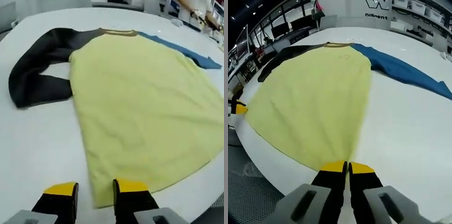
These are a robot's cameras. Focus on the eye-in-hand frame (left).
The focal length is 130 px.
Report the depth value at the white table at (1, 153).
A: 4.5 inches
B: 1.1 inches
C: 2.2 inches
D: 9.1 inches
A: 4.5 inches
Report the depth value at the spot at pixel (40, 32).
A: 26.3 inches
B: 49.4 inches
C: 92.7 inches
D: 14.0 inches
D: 14.0 inches
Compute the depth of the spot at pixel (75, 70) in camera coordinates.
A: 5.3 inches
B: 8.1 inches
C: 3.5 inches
B: 8.1 inches
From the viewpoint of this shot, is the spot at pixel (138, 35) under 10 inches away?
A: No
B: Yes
A: No
